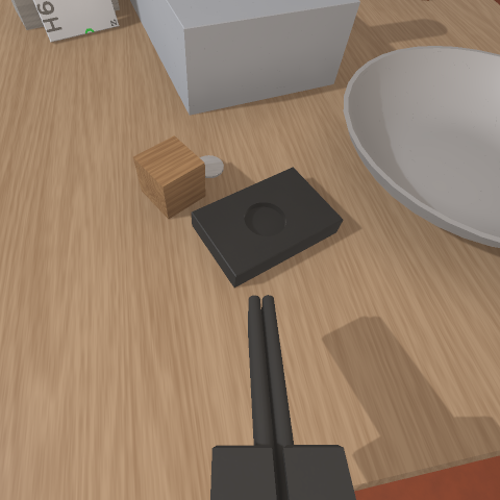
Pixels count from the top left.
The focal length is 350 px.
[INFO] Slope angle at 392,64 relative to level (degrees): 59 deg
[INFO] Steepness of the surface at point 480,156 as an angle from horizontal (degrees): 0 deg
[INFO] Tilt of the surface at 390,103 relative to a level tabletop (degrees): 35 deg
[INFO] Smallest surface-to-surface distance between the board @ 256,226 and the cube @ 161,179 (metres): 0.012 metres
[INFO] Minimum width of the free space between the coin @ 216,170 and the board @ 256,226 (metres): 0.026 metres
